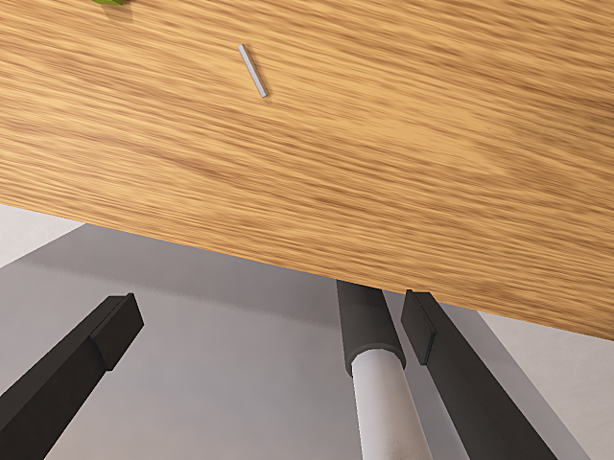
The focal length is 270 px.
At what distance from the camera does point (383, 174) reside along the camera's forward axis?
297 mm

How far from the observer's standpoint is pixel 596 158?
0.927 feet

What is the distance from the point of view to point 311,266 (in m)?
0.352

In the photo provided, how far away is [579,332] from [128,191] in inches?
24.92

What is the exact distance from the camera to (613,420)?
168.6 cm

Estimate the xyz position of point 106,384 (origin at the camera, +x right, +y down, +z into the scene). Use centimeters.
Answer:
(-33.8, 26.0, 45.2)

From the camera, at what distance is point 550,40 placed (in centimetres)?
24.1

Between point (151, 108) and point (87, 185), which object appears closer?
point (151, 108)

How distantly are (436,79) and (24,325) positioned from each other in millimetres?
775

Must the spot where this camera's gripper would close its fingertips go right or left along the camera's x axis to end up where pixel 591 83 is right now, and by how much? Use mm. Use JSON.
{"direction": "right", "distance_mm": 280}

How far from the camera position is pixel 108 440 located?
0.389m

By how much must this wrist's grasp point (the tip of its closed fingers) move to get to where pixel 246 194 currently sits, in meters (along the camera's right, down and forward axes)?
(-0.059, -0.067, 0.223)

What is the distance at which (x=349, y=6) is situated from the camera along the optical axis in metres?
0.235

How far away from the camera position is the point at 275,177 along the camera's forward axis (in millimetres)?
303

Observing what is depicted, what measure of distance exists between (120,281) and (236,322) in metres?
0.308

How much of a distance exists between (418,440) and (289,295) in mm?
515

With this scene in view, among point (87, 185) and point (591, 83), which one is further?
point (87, 185)

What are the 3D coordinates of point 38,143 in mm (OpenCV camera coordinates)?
(-294, -95, 295)

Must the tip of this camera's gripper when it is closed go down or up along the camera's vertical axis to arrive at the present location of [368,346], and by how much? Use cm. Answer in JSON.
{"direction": "down", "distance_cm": 14.1}

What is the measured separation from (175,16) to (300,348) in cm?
60.2

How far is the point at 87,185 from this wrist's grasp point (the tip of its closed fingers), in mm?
341

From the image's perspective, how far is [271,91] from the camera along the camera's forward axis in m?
0.266

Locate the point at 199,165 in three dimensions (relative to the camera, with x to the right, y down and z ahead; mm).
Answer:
(-120, -72, 300)

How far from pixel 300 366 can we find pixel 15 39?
62.5 cm

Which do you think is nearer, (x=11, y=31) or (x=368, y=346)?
(x=11, y=31)
